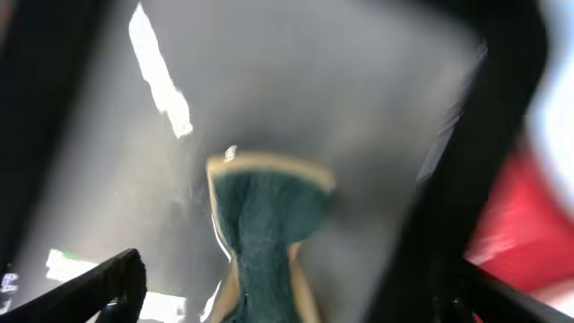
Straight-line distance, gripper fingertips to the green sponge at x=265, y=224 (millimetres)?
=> 19 millimetres.
